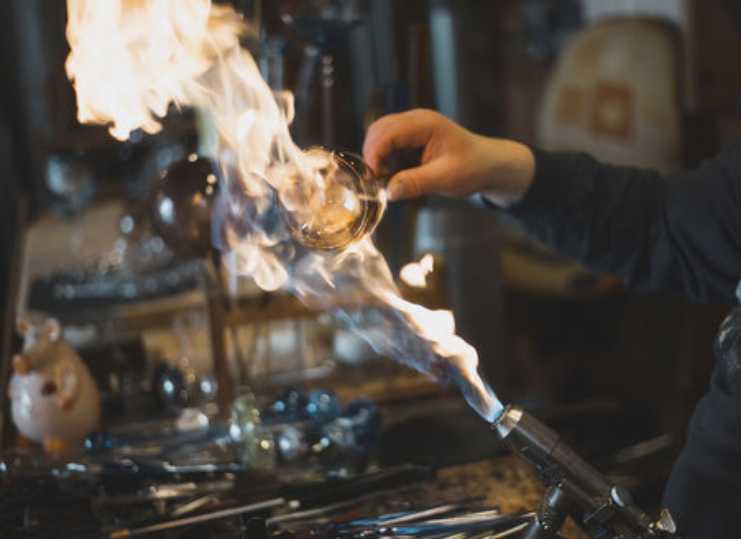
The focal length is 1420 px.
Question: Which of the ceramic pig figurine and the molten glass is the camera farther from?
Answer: The ceramic pig figurine.

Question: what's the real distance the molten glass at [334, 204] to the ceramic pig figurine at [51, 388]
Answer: 37cm.

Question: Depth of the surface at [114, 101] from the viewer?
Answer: 131cm.

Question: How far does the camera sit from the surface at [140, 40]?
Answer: 132cm.

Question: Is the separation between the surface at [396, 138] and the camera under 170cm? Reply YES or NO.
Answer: YES.

